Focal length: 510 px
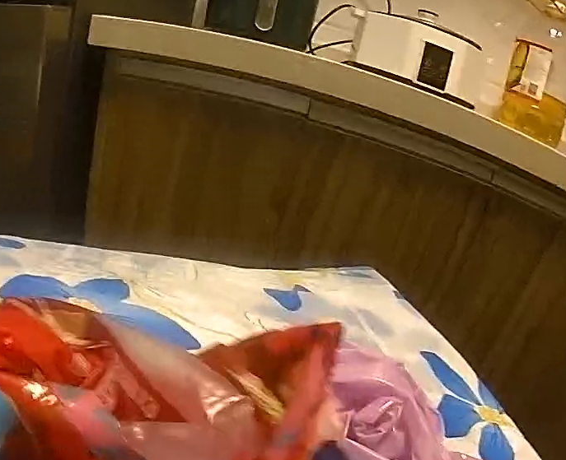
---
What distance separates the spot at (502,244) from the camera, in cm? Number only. 75.8
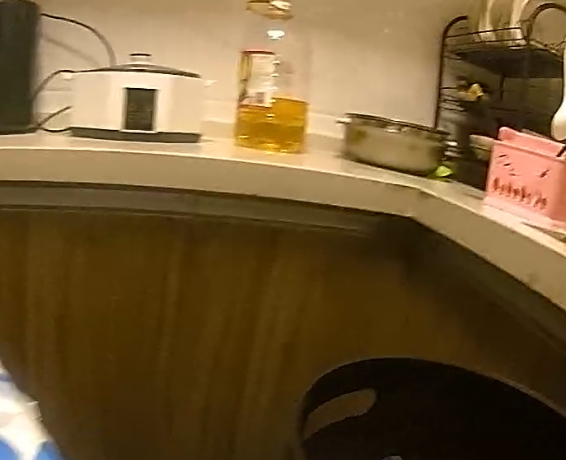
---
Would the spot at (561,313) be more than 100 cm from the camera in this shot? No.
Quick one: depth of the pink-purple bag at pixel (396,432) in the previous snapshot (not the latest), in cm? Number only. 20.1
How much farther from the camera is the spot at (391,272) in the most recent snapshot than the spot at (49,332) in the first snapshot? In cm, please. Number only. 74.1
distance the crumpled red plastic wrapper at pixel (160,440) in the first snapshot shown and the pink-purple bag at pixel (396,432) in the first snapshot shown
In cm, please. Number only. 13.7
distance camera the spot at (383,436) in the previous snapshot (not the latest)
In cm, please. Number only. 19.8
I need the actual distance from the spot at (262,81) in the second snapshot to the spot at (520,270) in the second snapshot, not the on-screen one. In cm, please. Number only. 69.5
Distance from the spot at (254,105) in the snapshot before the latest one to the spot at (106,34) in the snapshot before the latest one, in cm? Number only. 24.3
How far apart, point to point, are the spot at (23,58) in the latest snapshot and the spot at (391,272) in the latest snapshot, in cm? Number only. 84.3
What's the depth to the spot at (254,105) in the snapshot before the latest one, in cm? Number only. 73.4
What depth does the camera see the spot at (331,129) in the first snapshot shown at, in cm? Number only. 73.6
